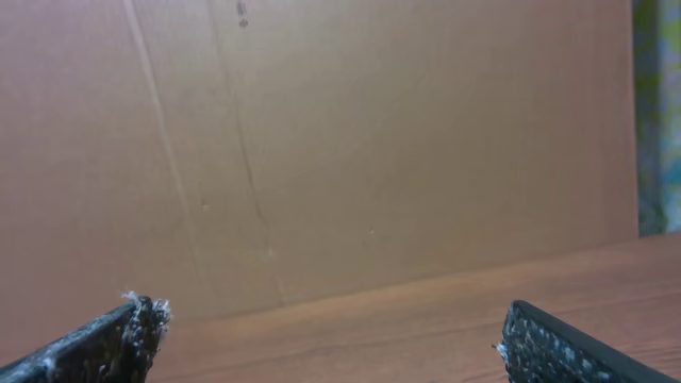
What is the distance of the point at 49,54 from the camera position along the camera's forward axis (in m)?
0.61

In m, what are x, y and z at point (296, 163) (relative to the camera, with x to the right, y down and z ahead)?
(-0.075, -0.049, 0.633)

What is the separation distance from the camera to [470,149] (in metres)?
0.62

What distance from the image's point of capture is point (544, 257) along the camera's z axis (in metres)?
0.62

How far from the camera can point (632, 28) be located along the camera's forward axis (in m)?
0.57

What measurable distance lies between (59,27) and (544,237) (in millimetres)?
956

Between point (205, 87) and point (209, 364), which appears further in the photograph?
point (205, 87)

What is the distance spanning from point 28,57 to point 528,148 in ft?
2.99

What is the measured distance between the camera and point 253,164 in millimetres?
636

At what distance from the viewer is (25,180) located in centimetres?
65.4

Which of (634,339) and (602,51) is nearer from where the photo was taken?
(634,339)

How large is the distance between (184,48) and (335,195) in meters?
0.37

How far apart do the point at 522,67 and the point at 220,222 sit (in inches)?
23.99

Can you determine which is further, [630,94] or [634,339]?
[630,94]

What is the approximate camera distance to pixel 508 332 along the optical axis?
94 mm

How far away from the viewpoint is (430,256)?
0.65 m

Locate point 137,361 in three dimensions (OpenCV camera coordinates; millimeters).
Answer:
(-48, 41, 81)

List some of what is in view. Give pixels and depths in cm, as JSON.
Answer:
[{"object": "cardboard wall", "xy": [319, 138], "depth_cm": 62.4}]
